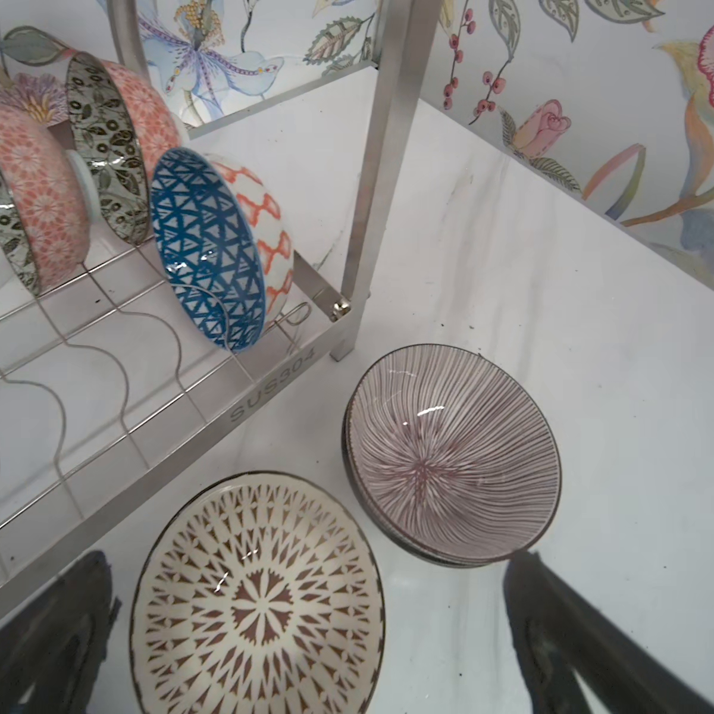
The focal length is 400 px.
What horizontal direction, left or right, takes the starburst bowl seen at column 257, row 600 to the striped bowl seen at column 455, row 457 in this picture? right
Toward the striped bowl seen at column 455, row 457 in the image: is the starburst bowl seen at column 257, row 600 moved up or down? up
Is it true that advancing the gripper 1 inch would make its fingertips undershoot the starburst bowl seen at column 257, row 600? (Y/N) Y
